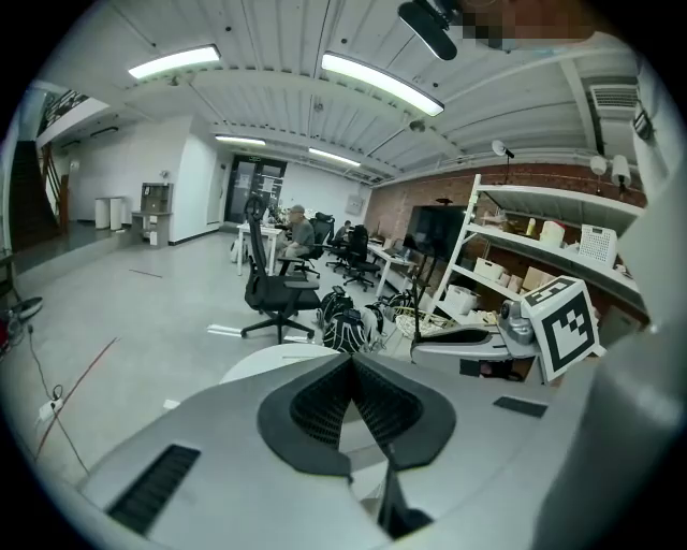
How far away does the surface at (389,136) sit from the point where this was shot? (in feet) Tell me briefly. -> 8 ft from the camera.
Which is further into the scene, the surface at (340,179) or the surface at (248,153)? Tell me briefly. -> Looks like the surface at (340,179).
How far off is the surface at (250,351) from whoever took this picture? (in feet) Answer in a sentence. -> I'd say 4 ft.
